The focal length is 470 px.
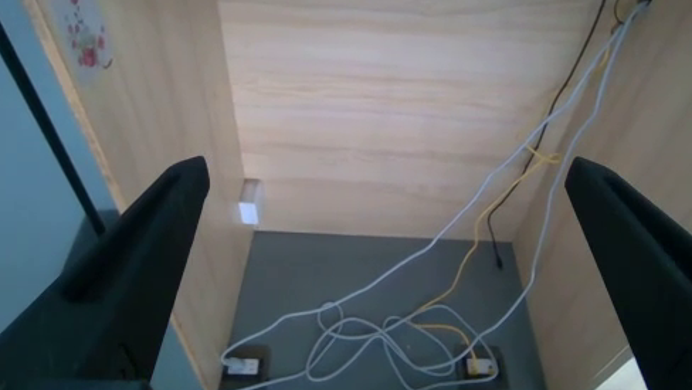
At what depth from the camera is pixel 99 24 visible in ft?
1.357

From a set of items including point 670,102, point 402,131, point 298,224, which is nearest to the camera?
point 670,102

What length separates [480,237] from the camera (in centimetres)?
118.5

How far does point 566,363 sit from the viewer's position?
89.7 cm

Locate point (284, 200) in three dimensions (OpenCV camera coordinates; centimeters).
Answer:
(-14.4, 1.5, 110.2)

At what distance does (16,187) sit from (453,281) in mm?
1233

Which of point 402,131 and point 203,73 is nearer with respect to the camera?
point 203,73

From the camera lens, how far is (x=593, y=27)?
0.766 metres

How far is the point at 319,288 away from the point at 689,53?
81.3 centimetres

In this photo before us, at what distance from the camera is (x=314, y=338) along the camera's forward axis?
3.339 ft

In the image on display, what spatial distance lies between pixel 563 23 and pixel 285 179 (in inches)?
24.51

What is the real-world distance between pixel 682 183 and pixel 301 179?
2.296 feet

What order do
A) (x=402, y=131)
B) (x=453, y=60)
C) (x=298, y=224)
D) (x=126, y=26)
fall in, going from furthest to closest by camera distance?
(x=298, y=224)
(x=402, y=131)
(x=453, y=60)
(x=126, y=26)

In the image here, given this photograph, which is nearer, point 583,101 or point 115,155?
point 115,155

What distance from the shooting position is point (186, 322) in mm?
712

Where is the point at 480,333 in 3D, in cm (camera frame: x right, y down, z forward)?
(29.5, 30.8, 103.0)

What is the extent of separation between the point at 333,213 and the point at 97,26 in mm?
771

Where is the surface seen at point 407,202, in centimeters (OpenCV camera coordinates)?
(14.5, 1.9, 110.3)

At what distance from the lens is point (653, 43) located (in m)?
0.673

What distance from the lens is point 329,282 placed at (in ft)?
3.605

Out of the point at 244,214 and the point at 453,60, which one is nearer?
the point at 453,60

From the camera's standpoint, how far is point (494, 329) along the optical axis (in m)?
1.040

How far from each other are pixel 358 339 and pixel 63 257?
2.446 feet
